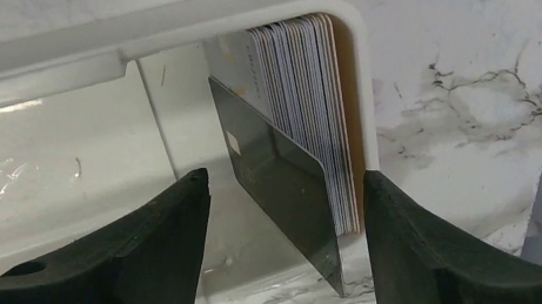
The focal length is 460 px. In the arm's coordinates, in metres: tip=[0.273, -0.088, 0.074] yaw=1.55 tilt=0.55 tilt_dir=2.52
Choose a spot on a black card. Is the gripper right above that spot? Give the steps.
Black card: pixel (282, 177)
Spot straight below the gripper: (285, 179)
Error right in the image ≈ 0.000 m
Error up in the image ≈ -0.001 m
Image right, in the arm's axes = (cos(yaw), sin(yaw)) = (cos(1.55), sin(1.55)) = (0.021, 1.000)
Image up, in the arm's axes = (-sin(yaw), cos(yaw)) = (-1.000, 0.021)
Move = error right × image right + error up × image up = 0.000 × (0.021, 1.000) + (-0.001) × (-1.000, 0.021) = (0.001, 0.000) m
Target = tip + move = (0.273, -0.088) + (0.001, 0.000) = (0.274, -0.088) m
Length of the move = √(0.001² + 0.000²) = 0.001 m
Lined up (within 0.02 m)? 0.001 < 0.02, so yes
